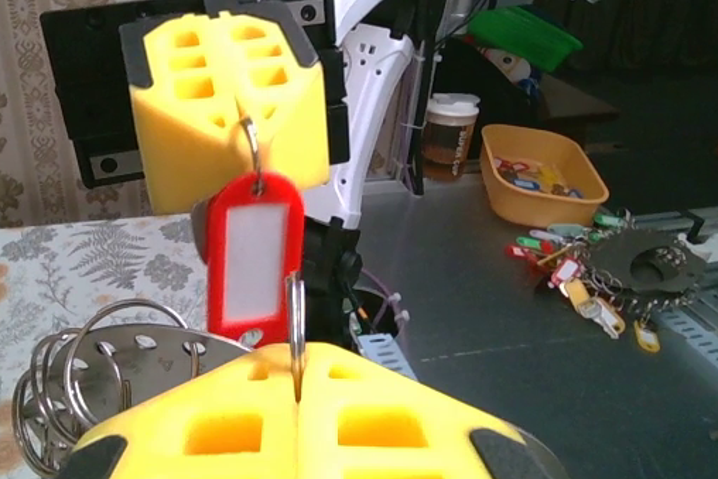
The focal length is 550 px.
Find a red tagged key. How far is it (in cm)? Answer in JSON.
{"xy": [255, 226], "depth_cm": 12.2}
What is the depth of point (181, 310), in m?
0.63
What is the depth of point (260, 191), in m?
0.12
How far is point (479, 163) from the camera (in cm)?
96.4
